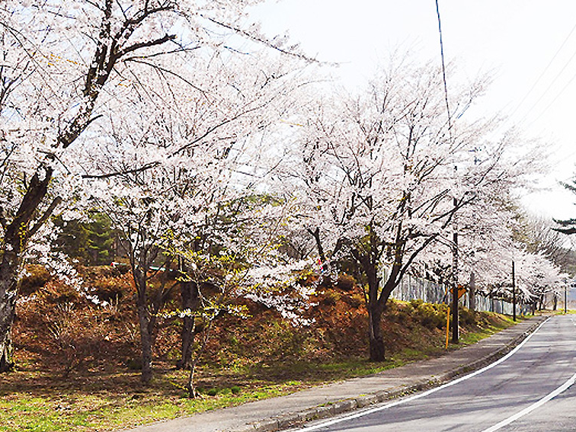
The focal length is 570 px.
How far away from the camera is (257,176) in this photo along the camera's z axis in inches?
560

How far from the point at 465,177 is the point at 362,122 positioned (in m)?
4.03

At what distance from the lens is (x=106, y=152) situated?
41.6 feet

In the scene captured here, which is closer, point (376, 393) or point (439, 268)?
point (376, 393)

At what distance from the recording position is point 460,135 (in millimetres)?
17536

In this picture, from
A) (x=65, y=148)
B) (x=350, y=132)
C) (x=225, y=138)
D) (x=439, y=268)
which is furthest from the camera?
(x=439, y=268)

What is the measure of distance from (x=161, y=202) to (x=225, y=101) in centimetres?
258

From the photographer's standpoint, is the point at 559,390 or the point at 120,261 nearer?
the point at 559,390

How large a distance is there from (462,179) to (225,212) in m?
8.41

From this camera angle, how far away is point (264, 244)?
12.1m

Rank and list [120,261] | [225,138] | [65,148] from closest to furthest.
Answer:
[65,148], [225,138], [120,261]

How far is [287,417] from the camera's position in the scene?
883cm

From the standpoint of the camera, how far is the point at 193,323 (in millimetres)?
12525

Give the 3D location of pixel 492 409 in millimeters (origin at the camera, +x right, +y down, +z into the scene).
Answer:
(3436, 3251, 9516)

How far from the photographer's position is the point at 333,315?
821 inches

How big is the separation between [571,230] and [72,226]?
35410mm

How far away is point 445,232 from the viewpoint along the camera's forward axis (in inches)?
774

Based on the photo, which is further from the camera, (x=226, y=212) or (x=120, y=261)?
(x=120, y=261)

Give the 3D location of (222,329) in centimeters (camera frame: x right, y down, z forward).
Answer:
(-213, 370, 1842)

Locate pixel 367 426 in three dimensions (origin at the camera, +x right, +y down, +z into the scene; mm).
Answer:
(1181, 3119, 8391)

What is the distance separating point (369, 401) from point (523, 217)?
48.1 meters

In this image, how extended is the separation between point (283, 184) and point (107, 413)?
9470 millimetres

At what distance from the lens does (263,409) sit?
952cm
